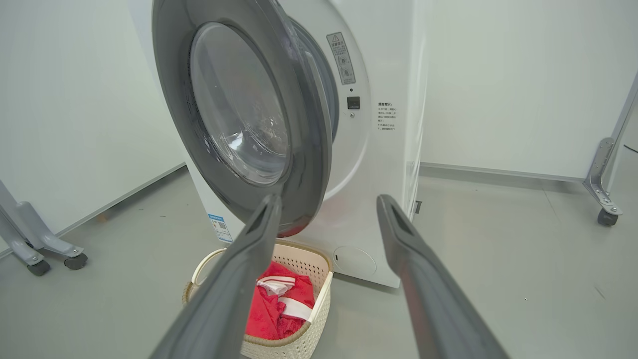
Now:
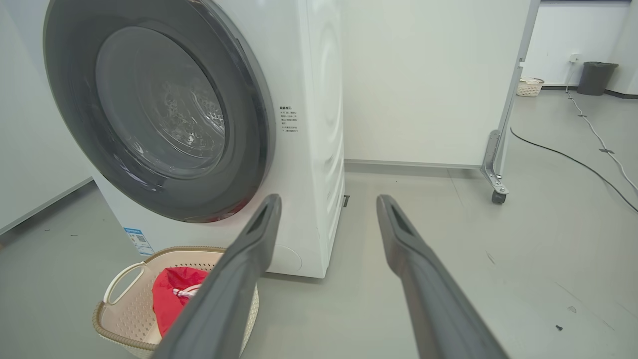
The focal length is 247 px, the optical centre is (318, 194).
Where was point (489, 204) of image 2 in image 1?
[594, 224]
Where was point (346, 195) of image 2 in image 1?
[418, 201]
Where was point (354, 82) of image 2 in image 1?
[438, 80]
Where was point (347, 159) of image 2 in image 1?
[423, 163]
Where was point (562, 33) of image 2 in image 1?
out of view
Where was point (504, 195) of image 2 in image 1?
[616, 216]
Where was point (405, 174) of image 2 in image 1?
[487, 183]
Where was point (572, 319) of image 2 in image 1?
out of view
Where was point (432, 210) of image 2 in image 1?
[522, 225]
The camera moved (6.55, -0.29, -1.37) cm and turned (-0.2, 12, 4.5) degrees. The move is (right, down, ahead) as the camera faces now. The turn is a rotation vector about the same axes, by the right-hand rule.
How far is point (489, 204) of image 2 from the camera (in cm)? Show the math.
Same point in image 1: (594, 224)
Lens distortion: too large to triangulate
Depth by eye ≈ 93.9 cm
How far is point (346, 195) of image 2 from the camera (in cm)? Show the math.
Same point in image 1: (418, 201)
Lens distortion: small
Without the rotation = (418, 201) rotated by (0.2, -12, -4.5) degrees = (362, 194)
Parallax in x = 362 - 346 = 16 px
Pixels from centre = 362 - 318 = 44 px
Depth = (focal length × move right - pixels from centre × move ahead) / parallax = (247 × 6.55 - 44 × (-1.37)) / 16 = (1617.85 - (-60.28)) / 16 = 1678.13 / 16 = 104.9 cm
